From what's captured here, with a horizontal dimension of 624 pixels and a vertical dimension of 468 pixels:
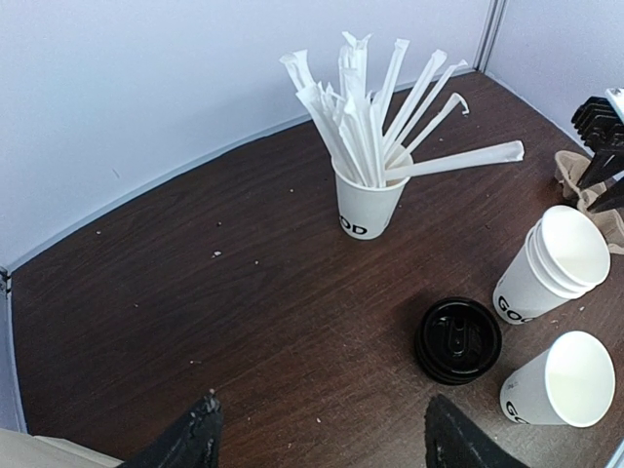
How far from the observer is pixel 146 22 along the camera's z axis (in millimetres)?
316

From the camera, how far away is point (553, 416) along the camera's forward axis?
20.3 centimetres

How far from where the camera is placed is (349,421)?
0.982 feet

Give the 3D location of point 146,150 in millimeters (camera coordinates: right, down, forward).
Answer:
(-276, -147, 456)

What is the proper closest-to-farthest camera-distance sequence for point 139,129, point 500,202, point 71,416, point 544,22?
point 71,416, point 139,129, point 500,202, point 544,22

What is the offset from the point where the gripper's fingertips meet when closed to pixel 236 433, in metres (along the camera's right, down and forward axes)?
(-0.088, 0.141, 0.198)

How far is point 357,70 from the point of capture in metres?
0.316

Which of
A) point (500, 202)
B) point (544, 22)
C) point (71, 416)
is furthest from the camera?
point (544, 22)

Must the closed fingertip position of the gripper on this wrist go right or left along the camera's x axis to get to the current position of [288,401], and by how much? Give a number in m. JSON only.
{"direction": "left", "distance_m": 0.035}

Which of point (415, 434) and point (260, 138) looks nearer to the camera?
point (415, 434)

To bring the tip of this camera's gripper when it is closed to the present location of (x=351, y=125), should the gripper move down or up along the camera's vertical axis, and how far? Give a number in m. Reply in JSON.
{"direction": "up", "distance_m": 0.137}

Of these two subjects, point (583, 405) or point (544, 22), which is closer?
point (583, 405)

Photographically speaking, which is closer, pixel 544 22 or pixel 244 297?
pixel 244 297

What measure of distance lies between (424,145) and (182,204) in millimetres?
399

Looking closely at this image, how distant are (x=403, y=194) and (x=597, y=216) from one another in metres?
0.341

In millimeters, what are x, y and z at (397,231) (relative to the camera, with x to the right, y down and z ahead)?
(100, -16, 424)

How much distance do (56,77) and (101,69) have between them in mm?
65

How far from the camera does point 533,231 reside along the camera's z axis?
273mm

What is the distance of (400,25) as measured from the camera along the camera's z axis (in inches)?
20.78

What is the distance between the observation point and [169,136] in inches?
18.26

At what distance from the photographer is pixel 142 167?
472 millimetres

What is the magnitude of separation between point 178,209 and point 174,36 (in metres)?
0.248

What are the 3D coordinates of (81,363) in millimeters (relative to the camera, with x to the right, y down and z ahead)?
(-304, 151, 321)

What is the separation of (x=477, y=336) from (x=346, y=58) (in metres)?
0.325

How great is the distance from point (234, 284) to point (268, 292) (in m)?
0.044

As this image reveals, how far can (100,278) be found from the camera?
0.387m

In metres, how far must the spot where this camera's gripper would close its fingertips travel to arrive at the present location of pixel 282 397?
0.249
